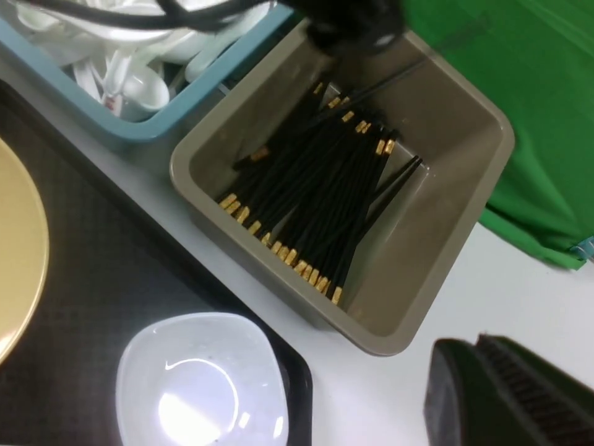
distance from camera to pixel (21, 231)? 35.8 cm
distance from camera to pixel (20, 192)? 35.8 cm
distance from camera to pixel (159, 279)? 45.1 cm
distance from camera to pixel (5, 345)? 32.5 cm
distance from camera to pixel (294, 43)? 47.9 cm
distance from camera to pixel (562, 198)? 58.5 cm
